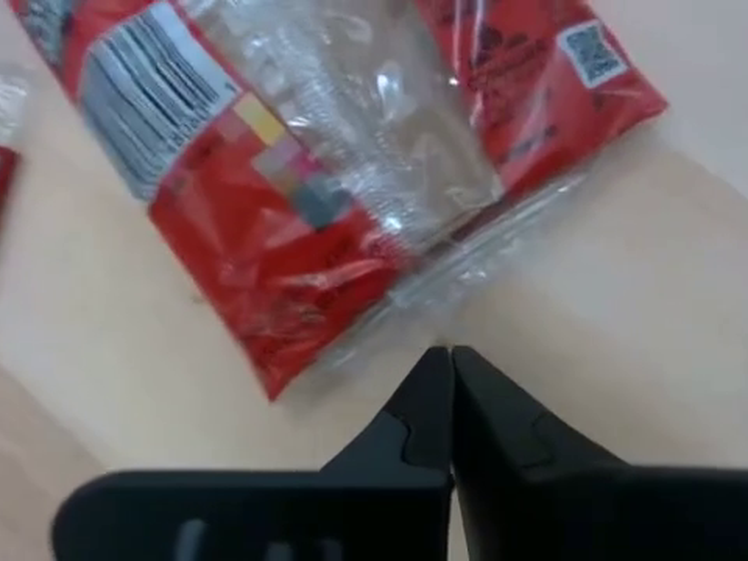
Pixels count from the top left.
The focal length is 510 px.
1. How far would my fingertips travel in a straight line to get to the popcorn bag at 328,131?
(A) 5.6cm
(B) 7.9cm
(A) 5.6cm
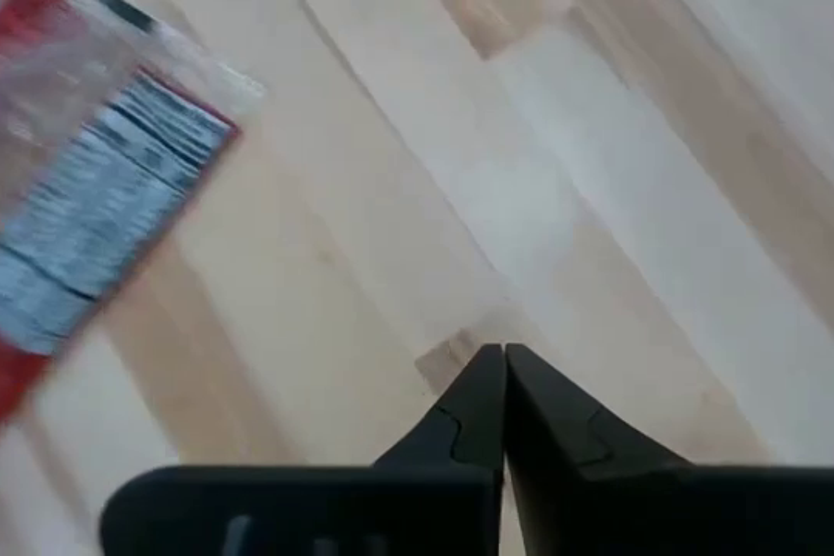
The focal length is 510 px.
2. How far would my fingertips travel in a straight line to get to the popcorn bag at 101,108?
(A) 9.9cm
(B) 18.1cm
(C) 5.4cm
(B) 18.1cm
